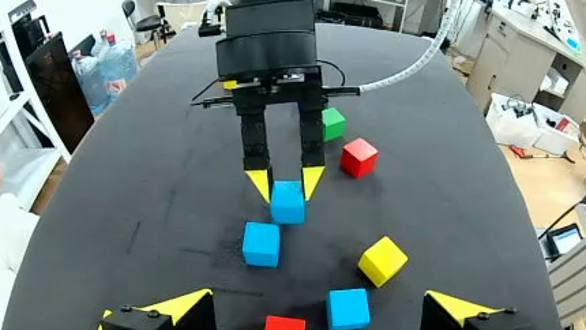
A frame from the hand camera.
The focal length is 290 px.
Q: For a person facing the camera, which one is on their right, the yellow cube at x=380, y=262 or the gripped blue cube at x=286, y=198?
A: The gripped blue cube
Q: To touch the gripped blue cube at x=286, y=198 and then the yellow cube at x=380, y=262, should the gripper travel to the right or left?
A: Right
